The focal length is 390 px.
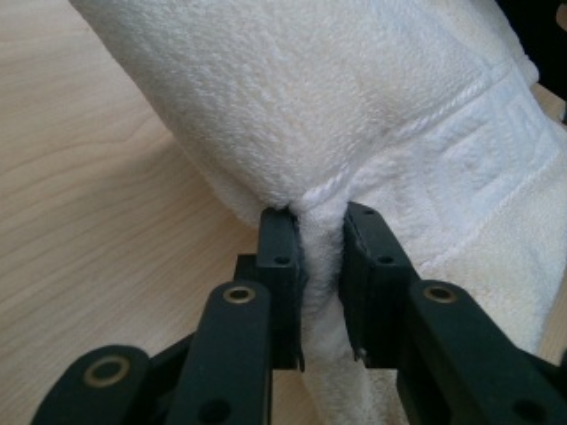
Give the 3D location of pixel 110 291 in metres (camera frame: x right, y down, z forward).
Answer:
(-0.074, 0.034, 0.164)

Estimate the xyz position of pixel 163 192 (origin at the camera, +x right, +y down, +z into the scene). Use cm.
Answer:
(-6.2, -1.1, 19.8)

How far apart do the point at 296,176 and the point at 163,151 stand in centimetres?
13.7

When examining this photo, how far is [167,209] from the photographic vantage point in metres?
0.193

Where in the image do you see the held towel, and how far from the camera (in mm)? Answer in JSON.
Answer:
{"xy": [364, 107], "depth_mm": 111}

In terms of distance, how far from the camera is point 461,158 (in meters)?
0.149

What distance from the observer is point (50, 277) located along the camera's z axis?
16.1 centimetres

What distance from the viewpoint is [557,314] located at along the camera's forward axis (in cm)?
21.4

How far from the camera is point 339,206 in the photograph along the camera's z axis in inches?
4.07

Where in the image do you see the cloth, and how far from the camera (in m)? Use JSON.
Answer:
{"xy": [321, 257], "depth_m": 0.099}

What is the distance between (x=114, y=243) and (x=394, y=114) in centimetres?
13.3

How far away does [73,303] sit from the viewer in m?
0.157

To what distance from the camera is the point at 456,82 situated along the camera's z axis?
0.494 ft

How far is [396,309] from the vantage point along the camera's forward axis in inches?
3.08

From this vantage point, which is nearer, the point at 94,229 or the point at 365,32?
the point at 365,32

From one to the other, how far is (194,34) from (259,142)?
0.095 ft

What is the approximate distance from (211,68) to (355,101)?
41 mm

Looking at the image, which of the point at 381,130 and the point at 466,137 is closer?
the point at 381,130

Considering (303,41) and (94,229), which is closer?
(303,41)
